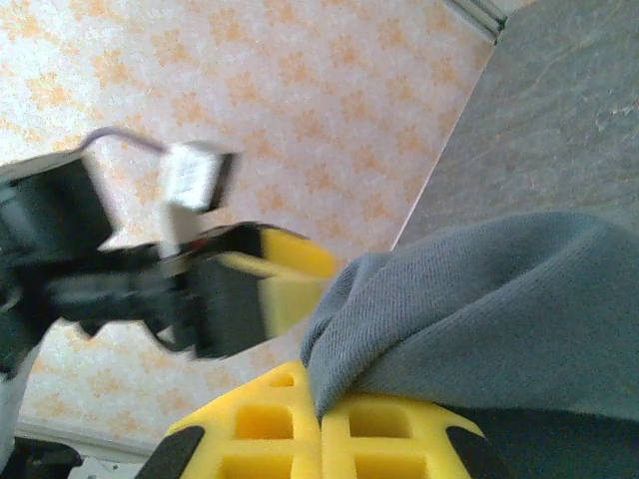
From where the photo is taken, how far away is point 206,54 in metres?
0.612

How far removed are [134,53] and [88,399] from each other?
590 mm

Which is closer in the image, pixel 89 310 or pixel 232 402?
pixel 232 402

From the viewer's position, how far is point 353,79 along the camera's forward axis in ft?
2.244

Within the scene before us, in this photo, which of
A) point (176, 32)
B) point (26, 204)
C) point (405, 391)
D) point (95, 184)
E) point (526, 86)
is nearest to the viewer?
point (405, 391)

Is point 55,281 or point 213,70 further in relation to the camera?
point 213,70

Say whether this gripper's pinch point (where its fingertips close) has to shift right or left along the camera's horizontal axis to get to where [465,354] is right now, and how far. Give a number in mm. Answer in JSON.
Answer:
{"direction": "right", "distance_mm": 25}

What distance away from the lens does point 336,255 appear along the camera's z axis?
0.749m

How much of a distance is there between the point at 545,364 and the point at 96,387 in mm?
795

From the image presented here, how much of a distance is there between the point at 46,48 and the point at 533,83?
0.689 meters

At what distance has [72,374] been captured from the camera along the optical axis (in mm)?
668

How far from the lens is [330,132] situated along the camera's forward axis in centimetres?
69.4

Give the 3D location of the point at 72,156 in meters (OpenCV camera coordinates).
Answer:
(-0.161, -0.051, 0.247)

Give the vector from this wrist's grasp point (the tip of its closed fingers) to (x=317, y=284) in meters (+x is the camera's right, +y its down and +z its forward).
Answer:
(-0.004, -0.006, 0.137)

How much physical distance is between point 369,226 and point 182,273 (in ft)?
1.819

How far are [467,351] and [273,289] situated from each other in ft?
0.508

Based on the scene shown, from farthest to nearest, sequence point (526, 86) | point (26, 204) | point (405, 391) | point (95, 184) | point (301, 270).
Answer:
point (526, 86), point (301, 270), point (95, 184), point (26, 204), point (405, 391)

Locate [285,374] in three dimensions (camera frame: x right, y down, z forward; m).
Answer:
(-0.008, 0.030, 0.083)

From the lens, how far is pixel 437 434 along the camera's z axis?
0.202ft

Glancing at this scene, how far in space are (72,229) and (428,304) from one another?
9.64 inches

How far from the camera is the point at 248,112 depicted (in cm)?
64.9

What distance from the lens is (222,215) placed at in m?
0.674

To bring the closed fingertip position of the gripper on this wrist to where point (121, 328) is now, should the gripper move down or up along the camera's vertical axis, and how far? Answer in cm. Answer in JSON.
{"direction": "down", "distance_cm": 12.6}

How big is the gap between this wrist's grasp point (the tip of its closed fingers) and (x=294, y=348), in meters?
0.703

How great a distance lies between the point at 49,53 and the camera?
21.96 inches

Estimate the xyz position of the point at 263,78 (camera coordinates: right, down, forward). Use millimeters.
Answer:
(-100, -261, 643)
